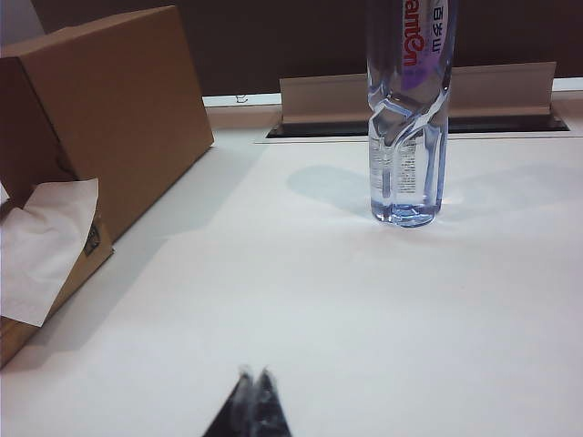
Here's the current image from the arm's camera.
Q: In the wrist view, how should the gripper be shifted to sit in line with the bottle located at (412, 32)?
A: 0.080 m right, 0.042 m up
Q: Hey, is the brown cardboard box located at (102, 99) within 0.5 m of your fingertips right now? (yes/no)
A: yes
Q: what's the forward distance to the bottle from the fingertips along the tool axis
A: 0.236 m
